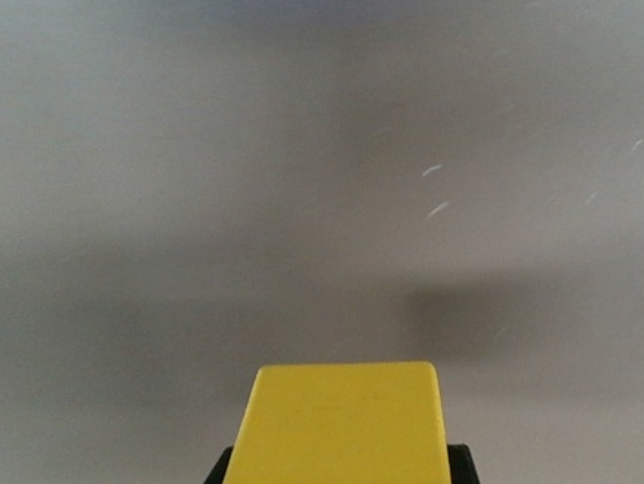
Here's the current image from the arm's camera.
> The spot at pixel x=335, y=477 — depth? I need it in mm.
128mm
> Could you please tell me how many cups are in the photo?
There are no cups in view.
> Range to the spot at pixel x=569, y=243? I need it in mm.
185mm
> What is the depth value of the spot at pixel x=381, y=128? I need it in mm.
182mm
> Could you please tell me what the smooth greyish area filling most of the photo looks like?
It looks like a plain, slightly shiny surface, though it isn't clear what it belongs to.
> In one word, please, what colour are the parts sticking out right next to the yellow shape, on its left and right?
Black
